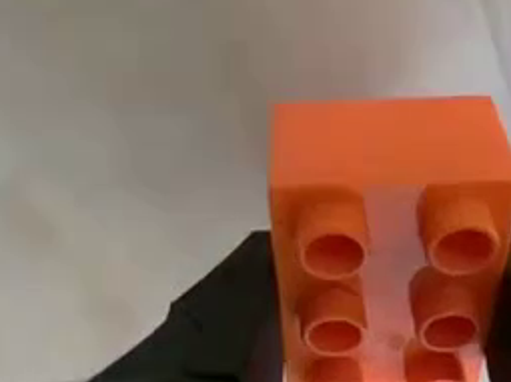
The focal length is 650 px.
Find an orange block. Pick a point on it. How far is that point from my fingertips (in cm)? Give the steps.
Where the fingertips would meet: pixel (395, 258), depth ~ 10.9 cm
Orange block: pixel (395, 175), depth ~ 7.9 cm
Forward = object depth - fingertip depth = 7.9 - 10.9 = -3.0 cm
Right of the fingertips ~ -0.3 cm
Down from the fingertips ~ -1.5 cm
Total distance = sqrt(forward**2 + right**2 + down**2) = sqrt((-3.0)**2 + (-0.3)**2 + (-1.5)**2) = 3.4 cm
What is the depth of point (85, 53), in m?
0.11
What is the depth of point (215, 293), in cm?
7.9
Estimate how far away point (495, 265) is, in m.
0.09
